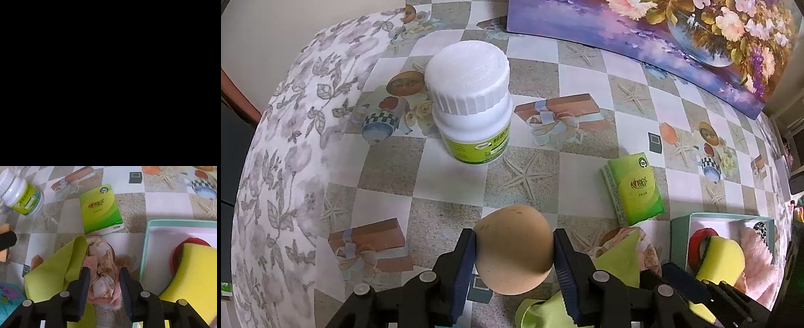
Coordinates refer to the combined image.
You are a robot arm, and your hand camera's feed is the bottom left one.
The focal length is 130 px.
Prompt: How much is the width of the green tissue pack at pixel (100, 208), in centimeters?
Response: 4.6 centimeters.

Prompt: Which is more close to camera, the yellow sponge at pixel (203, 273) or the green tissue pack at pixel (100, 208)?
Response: The yellow sponge.

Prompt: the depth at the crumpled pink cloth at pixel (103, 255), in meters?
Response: 0.136 meters.

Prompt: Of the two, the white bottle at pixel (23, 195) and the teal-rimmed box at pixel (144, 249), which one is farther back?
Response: The white bottle.

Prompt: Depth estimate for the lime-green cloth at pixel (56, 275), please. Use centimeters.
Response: 12.9 centimeters.

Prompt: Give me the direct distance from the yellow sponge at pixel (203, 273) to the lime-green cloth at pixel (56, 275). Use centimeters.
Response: 14.3 centimeters.

